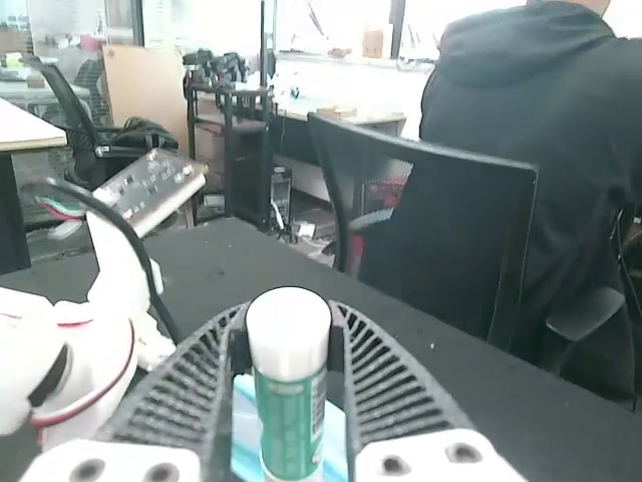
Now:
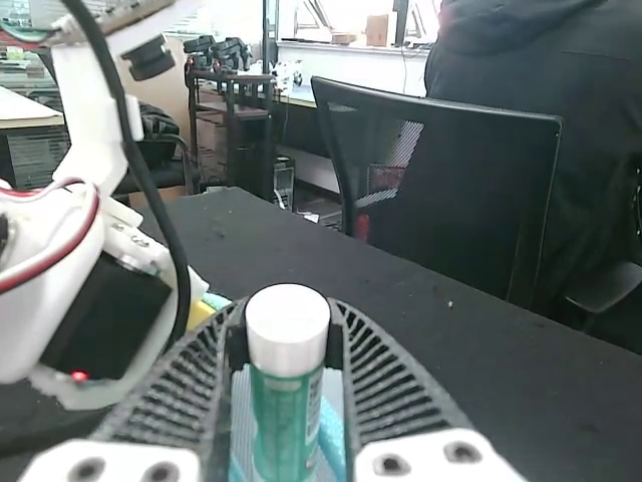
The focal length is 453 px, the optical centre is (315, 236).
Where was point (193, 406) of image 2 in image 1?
on the gripper
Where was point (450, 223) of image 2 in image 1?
[438, 255]
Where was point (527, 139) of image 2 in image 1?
[507, 184]
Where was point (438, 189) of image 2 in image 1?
[427, 223]
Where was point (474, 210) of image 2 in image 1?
[460, 244]
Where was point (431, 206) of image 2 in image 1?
[420, 238]
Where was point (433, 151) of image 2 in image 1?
[422, 188]
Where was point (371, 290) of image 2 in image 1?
hidden
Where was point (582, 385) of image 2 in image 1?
[546, 427]
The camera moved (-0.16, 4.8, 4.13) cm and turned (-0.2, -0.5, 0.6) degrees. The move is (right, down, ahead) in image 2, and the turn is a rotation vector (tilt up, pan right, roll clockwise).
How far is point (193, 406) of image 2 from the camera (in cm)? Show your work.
Match in image 1: it moves with the camera, so can't triangulate
Estimated depth ≈ 9.0 cm
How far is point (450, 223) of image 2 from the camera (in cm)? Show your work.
Match in image 1: (438, 255)
Lens distortion: small
Without the rotation = (438, 255) rotated by (0.2, 0.5, -0.6) degrees = (442, 252)
Parallax in y = 252 - 223 = 29 px
Pixels from centre = 252 - 236 = 16 px
Depth = (focal length · move down - pixels from centre · move ahead) / parallax = (453 · 4.8 - 16 · 4.13) / 29 = (2174.4 - 66.08) / 29 = 2108.32 / 29 = 72.7 cm
